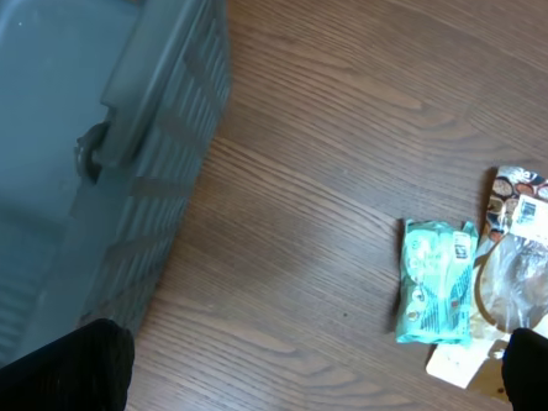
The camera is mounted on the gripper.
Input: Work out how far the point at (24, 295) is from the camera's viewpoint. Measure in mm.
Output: 393 mm
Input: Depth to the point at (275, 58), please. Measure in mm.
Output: 411 mm
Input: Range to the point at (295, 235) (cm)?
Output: 40.8 cm
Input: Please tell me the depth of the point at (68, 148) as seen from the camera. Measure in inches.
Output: 15.7 in
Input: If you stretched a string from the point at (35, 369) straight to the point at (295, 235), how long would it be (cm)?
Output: 34.2 cm
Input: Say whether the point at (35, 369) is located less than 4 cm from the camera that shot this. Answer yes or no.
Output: No
